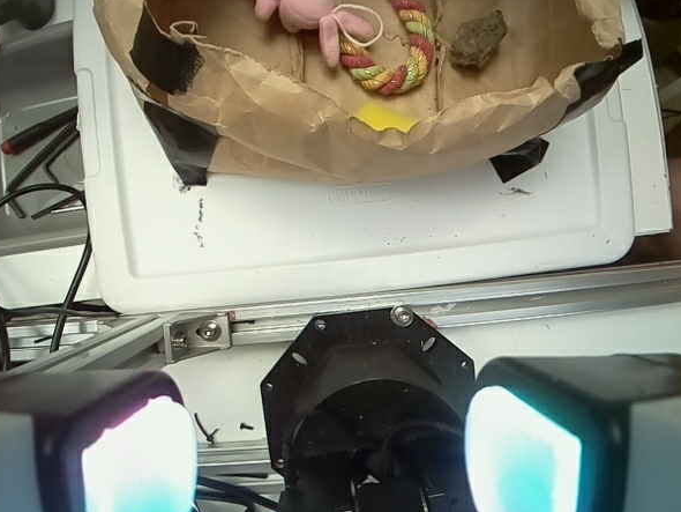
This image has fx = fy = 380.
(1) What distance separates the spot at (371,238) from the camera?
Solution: 293 mm
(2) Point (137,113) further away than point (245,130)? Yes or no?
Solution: yes
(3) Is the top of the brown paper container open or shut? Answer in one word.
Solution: Open
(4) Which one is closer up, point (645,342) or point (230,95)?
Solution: point (230,95)
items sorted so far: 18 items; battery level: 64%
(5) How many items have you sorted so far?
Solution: I have sorted 18 items so far.
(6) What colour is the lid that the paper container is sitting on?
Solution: It is white.
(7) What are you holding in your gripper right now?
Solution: I'm not holding anything in my gripper.
